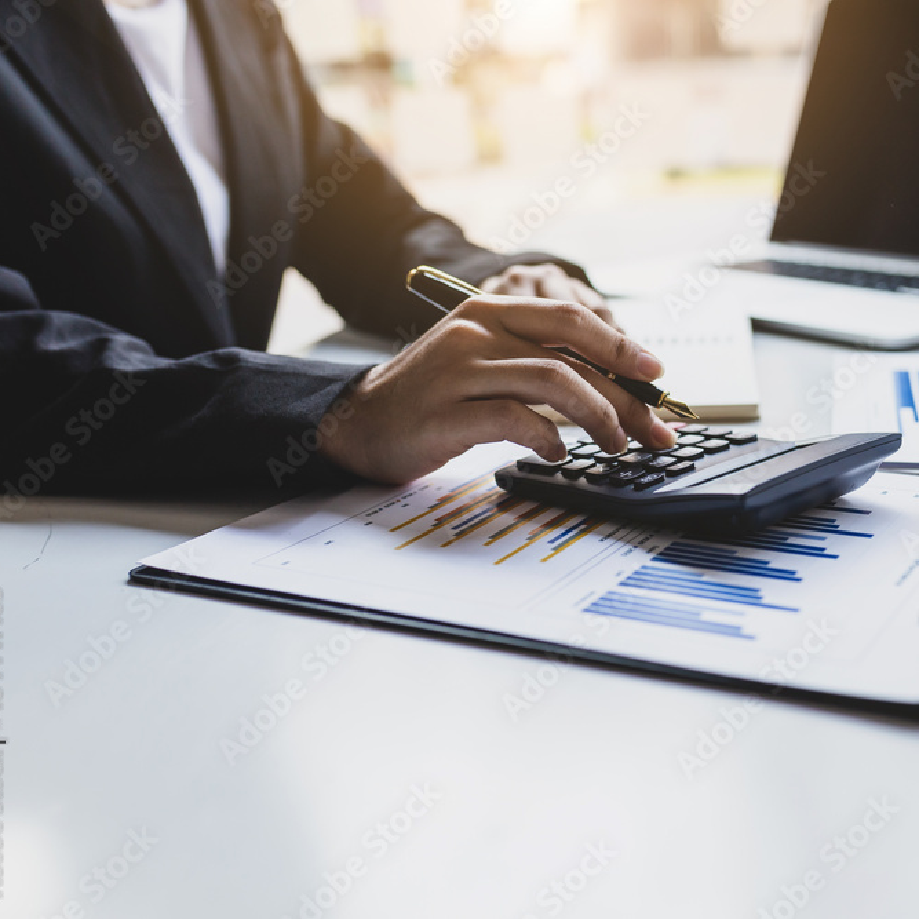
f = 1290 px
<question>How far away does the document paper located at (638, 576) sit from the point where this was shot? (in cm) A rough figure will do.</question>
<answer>Approximately 44 cm.</answer>
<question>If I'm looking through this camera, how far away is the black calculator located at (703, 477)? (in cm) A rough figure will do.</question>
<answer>Approximately 47 cm.</answer>
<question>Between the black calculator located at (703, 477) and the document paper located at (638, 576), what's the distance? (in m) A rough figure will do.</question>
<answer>Approximately 0.05 m.</answer>
